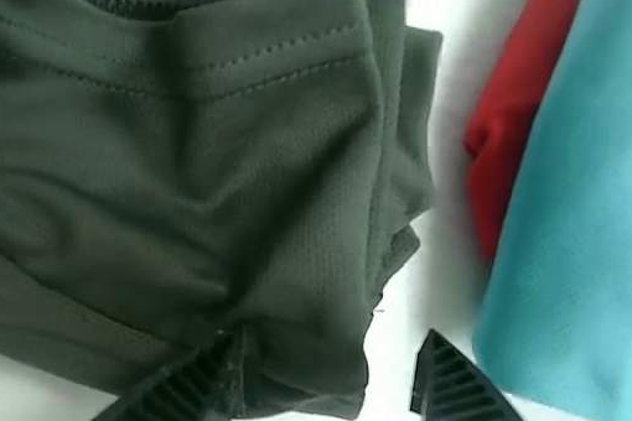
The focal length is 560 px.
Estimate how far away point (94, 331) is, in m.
0.130
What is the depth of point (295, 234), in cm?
12.5
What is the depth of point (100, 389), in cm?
13.1
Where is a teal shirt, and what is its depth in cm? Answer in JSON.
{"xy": [596, 216], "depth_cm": 12.5}
